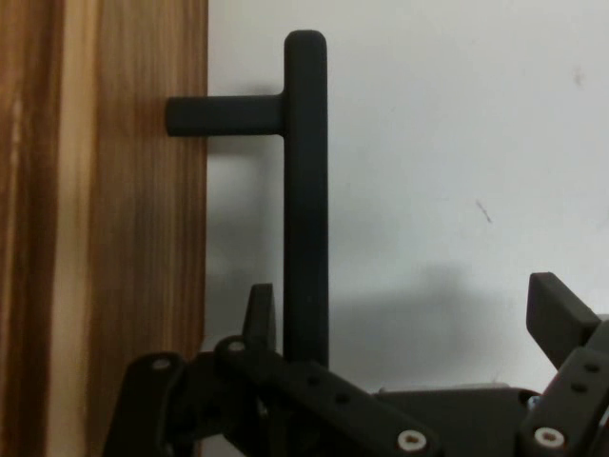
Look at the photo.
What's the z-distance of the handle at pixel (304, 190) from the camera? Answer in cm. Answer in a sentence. The depth is 18.3 cm.
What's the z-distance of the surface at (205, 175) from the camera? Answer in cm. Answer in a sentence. The depth is 25.0 cm.
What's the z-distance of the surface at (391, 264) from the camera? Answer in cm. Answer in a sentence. The depth is 23.9 cm.
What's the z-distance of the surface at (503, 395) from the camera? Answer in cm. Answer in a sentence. The depth is 11.5 cm.
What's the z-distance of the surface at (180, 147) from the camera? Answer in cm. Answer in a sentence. The depth is 21.4 cm.
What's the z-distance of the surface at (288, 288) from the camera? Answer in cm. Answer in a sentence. The depth is 18.3 cm.
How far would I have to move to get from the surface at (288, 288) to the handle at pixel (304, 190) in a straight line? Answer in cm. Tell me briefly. ~3.1 cm
